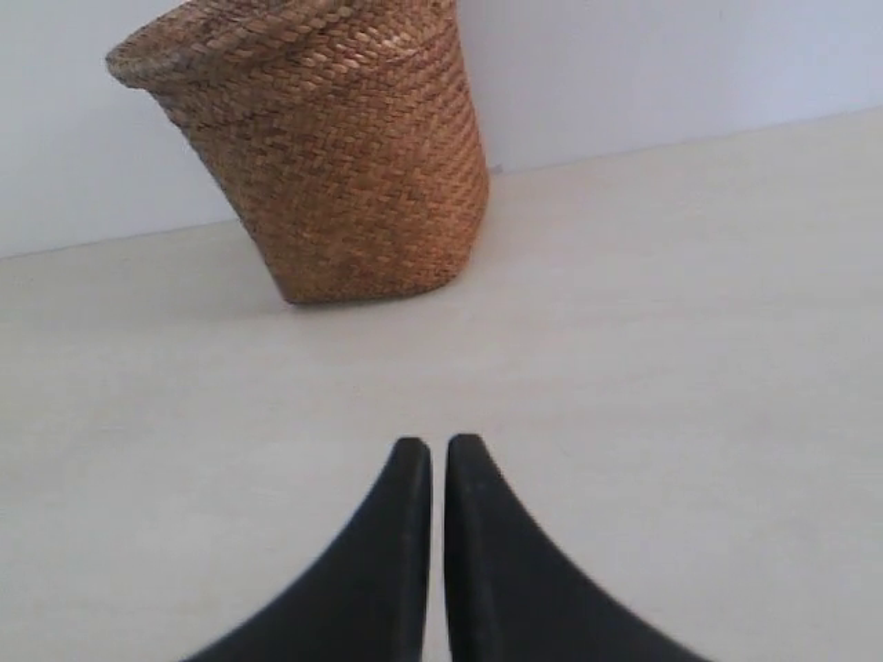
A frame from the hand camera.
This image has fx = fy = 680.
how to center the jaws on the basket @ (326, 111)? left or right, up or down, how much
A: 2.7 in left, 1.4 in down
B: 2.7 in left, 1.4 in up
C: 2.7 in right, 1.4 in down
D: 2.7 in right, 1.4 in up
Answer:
B
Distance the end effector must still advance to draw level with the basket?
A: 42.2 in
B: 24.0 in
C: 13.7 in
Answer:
C
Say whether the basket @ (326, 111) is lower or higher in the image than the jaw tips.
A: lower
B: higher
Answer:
B
